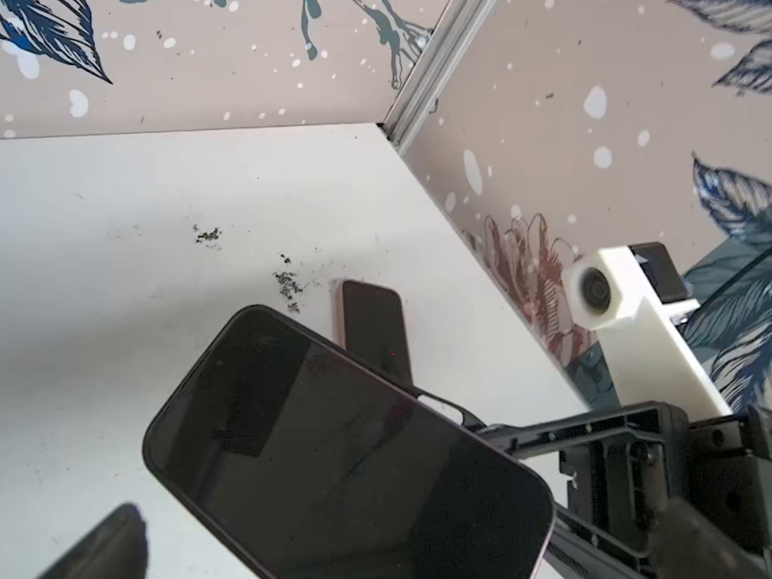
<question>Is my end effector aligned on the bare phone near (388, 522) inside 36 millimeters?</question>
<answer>No</answer>
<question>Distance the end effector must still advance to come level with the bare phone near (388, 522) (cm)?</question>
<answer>Around 5.0 centimeters</answer>
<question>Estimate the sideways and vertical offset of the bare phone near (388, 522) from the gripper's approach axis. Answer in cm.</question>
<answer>Left 0.2 centimeters / down 6.8 centimeters</answer>
